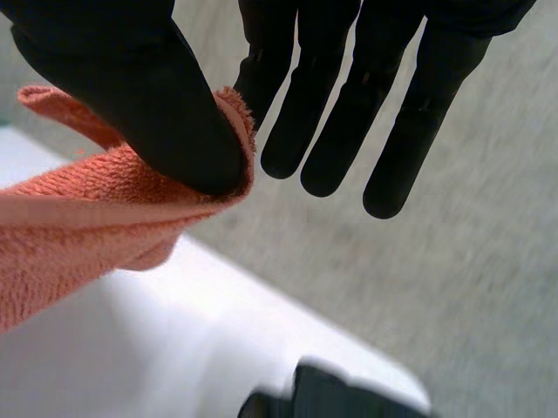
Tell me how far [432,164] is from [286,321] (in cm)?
33.4

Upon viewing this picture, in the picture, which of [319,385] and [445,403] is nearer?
[319,385]

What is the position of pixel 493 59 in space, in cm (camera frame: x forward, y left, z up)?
(47.4, -30.4, 20.5)

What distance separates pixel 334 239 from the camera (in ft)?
1.961

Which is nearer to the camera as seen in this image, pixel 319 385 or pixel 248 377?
pixel 319 385

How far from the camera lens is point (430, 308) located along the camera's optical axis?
575 mm

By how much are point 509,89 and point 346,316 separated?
440 mm

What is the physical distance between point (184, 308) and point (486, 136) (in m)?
0.491

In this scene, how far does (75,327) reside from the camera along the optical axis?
1.094 feet

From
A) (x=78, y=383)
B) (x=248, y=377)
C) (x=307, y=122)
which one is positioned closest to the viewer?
(x=307, y=122)

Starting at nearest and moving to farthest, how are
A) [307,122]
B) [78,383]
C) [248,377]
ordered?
[307,122]
[78,383]
[248,377]

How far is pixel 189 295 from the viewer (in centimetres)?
46.8

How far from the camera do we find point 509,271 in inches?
21.10

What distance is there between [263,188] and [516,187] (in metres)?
0.393

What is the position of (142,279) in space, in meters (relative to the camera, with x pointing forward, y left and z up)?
(0.449, 0.175, -0.096)

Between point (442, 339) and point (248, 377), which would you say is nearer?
point (248, 377)

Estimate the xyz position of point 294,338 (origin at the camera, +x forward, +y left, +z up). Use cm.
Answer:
(50.7, -2.7, -19.6)

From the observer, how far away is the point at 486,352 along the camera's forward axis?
57.0 centimetres

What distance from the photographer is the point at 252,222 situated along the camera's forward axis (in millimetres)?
628

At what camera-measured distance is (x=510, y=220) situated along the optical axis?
518 millimetres

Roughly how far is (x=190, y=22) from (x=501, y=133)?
0.521m

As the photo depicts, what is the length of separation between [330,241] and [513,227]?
280 mm

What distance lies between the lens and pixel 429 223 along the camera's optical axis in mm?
550
